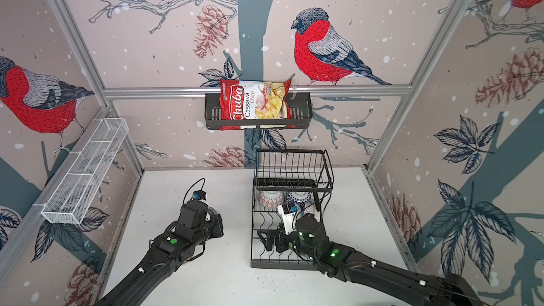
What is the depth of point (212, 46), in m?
0.85
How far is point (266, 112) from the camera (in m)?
0.90
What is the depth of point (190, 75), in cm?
92.0
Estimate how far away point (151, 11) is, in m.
0.77
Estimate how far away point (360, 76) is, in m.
0.93
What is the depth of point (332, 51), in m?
0.87
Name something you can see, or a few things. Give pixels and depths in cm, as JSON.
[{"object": "red cassava chips bag", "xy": [239, 100], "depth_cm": 88.3}]
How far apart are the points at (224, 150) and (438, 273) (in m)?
0.99
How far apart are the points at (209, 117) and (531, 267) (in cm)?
100.4
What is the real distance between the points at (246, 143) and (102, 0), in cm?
71.6
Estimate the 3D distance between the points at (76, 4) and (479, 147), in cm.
127.0
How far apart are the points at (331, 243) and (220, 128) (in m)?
0.56
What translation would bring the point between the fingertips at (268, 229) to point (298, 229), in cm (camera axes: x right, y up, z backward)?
5.5, 3.0, 19.6
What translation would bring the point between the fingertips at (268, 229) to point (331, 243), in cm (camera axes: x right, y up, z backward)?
15.1, -1.2, 16.5
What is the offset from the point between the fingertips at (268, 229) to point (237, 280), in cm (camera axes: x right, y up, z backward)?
-10.8, -19.5, -5.3
